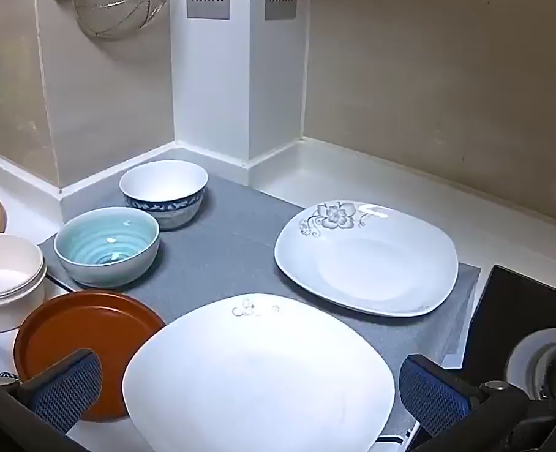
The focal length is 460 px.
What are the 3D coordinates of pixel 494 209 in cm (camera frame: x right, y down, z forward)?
(31.3, -2.6, 61.4)

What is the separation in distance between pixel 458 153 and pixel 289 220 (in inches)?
10.53

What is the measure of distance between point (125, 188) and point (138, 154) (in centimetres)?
11.1

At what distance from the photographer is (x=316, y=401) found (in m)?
0.371

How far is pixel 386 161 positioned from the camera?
2.298 feet

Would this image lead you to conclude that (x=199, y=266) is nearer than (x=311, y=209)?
Yes

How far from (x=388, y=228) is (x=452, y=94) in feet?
0.705

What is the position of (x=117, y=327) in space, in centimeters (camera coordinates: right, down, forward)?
(-15.6, 9.9, 42.5)

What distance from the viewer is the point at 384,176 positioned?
697 millimetres

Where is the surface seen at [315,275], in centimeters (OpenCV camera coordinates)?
(4.3, 5.6, 51.9)

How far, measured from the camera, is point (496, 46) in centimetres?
53.4

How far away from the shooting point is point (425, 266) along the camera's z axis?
1.749 ft

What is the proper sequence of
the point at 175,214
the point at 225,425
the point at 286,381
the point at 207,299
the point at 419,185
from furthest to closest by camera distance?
the point at 419,185, the point at 175,214, the point at 207,299, the point at 286,381, the point at 225,425

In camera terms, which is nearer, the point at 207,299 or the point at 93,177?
the point at 207,299

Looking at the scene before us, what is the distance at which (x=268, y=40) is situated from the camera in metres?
0.612

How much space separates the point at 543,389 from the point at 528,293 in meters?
0.172

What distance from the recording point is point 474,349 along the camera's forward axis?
435 millimetres

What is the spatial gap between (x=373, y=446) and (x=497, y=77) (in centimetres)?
49.0

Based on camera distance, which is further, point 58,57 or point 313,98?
point 313,98

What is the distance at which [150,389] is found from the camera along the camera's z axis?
1.152ft

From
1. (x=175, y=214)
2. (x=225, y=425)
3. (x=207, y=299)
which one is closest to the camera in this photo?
(x=225, y=425)

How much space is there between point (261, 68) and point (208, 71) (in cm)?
8.0

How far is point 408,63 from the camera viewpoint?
24.28 inches
